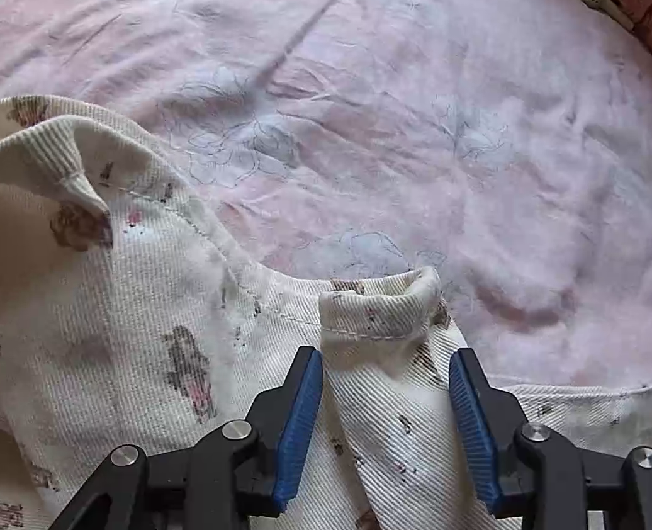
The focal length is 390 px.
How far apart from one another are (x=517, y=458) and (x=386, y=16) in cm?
31.0

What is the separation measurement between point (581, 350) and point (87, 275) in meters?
0.246

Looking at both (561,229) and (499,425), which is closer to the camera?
(499,425)

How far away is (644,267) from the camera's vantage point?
237mm

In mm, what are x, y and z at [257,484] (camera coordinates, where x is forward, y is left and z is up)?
(69, 15, -44)

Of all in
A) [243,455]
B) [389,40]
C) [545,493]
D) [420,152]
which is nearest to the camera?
[545,493]

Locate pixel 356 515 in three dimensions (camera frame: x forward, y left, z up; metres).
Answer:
(0.111, -0.007, -0.084)

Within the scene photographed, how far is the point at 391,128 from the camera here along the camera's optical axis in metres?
0.213

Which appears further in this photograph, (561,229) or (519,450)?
(561,229)

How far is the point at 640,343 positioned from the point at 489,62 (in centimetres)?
25.7

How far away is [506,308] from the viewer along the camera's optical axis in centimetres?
18.7

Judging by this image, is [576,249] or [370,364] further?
[576,249]

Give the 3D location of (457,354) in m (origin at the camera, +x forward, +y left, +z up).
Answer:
(0.110, -0.039, -0.027)

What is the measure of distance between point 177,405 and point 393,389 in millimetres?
72

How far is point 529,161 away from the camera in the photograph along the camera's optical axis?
9.42 inches

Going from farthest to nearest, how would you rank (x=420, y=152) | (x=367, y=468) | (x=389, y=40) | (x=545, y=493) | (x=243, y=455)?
(x=389, y=40) → (x=420, y=152) → (x=367, y=468) → (x=243, y=455) → (x=545, y=493)

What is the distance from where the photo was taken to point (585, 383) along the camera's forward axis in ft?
0.593

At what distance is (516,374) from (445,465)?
97 mm

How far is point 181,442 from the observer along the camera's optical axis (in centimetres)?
11.2

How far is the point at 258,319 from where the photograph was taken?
14.2cm

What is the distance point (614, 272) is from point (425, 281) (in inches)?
7.60

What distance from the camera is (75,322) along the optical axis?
0.109 m

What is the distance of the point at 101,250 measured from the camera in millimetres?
119
